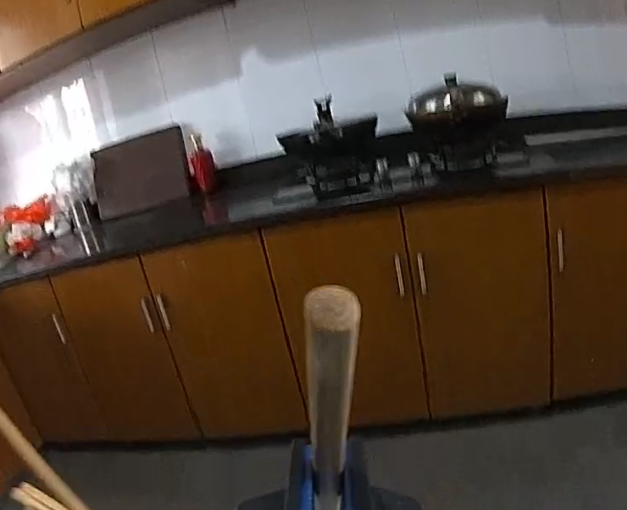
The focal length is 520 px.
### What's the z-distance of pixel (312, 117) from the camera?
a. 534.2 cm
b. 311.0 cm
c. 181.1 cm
c.

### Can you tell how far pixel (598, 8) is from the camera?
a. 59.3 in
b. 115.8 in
a.

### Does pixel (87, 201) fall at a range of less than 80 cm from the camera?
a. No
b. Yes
a.

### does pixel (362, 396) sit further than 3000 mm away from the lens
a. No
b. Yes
a.

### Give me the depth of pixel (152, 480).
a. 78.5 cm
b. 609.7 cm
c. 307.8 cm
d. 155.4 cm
d.

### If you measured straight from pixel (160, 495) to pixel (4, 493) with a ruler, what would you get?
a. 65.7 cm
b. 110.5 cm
a.

